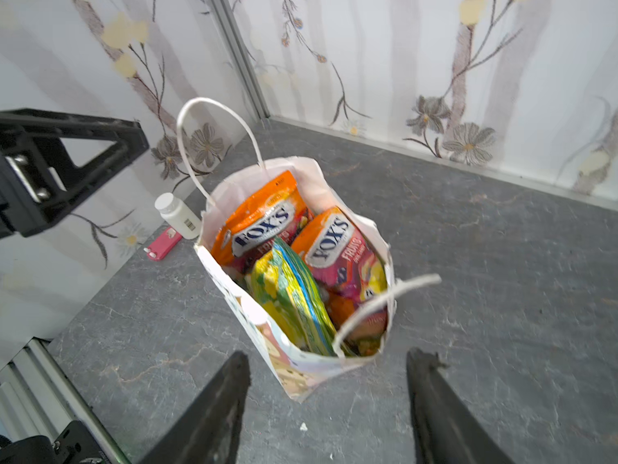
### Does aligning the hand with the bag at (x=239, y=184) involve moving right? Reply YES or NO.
NO

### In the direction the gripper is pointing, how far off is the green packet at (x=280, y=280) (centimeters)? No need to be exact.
15 cm

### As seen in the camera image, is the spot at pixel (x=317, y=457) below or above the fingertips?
below

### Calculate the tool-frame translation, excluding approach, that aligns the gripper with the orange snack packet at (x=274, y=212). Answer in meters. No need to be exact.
0.06 m to the left and 0.06 m down

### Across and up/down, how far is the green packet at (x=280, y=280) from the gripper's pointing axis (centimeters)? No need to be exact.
4 cm to the left and 9 cm down

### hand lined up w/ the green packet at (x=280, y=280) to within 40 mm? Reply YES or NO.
NO

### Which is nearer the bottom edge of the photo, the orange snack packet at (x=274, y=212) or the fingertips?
the fingertips

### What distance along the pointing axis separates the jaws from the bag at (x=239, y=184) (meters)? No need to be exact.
0.26 m

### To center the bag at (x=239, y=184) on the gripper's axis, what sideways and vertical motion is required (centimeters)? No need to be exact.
10 cm to the left and 4 cm down

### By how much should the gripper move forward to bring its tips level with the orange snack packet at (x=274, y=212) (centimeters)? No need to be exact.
23 cm

